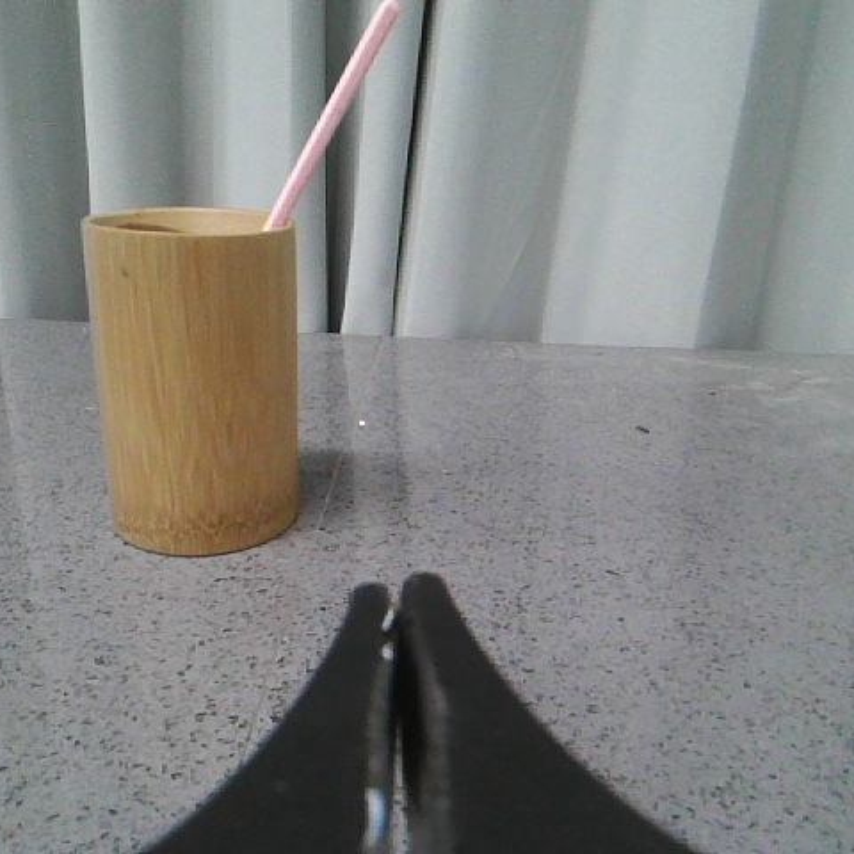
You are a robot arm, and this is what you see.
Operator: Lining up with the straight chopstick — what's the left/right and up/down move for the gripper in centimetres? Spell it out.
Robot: left by three centimetres and up by six centimetres
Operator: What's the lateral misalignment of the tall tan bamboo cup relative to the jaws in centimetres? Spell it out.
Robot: left by eight centimetres
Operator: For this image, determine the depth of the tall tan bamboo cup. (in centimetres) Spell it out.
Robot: thirty-two centimetres
